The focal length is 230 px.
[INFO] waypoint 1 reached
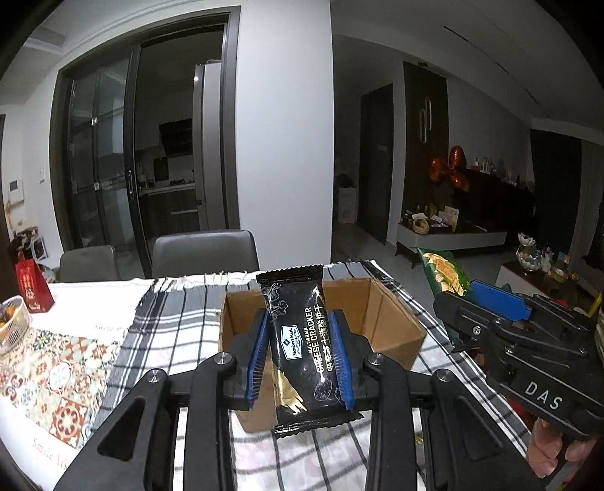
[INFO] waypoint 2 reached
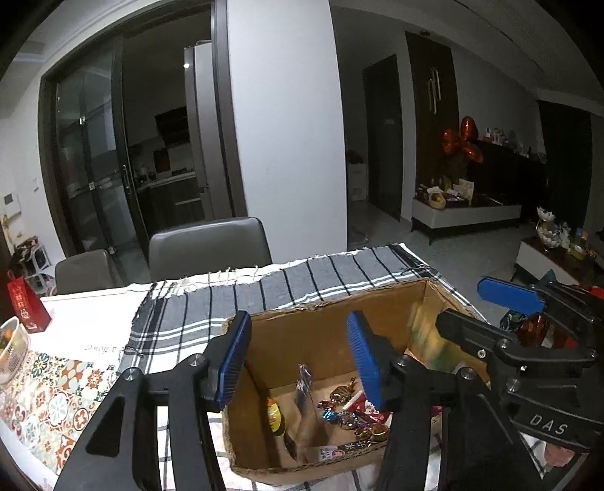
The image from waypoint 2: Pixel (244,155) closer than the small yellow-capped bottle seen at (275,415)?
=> No
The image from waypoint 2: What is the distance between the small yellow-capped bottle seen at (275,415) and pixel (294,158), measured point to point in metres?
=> 1.20m
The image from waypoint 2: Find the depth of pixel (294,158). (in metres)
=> Somewhere near 1.19m.
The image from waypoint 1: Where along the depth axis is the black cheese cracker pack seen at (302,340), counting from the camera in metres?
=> The depth is 0.11m.
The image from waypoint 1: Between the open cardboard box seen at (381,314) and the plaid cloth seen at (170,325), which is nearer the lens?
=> The closer one is the open cardboard box.
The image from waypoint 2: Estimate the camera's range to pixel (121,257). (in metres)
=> I'd say 1.37m.
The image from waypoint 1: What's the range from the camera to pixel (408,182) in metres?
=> Estimated at 2.26m.
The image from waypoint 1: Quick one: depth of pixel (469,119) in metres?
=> Maybe 2.01m.
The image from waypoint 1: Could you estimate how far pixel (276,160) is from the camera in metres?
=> Somewhere near 1.28m.
